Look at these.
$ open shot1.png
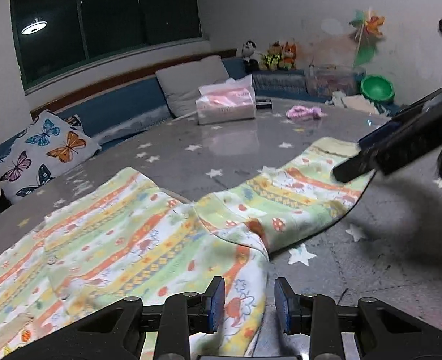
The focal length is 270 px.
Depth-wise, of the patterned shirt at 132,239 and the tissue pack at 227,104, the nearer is the patterned shirt.
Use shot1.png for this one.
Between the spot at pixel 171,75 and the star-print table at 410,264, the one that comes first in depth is the star-print table at 410,264.
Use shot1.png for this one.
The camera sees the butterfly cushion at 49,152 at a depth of 4.2 feet.
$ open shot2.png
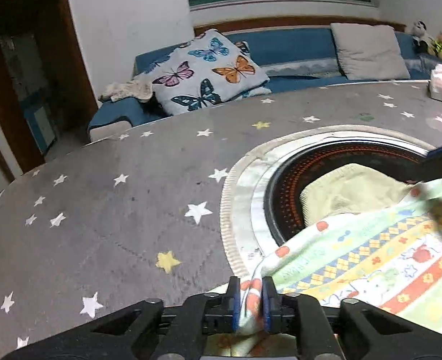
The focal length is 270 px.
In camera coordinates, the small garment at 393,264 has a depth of 0.5 feet.
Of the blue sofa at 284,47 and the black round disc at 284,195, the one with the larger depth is the blue sofa.
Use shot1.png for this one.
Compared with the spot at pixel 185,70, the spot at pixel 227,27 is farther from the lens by 2.1 feet.
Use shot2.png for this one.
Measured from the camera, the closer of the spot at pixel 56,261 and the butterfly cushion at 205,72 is the spot at pixel 56,261.
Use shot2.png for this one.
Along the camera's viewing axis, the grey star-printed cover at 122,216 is 0.9 feet out.
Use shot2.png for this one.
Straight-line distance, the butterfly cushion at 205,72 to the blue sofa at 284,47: 2.2 feet.
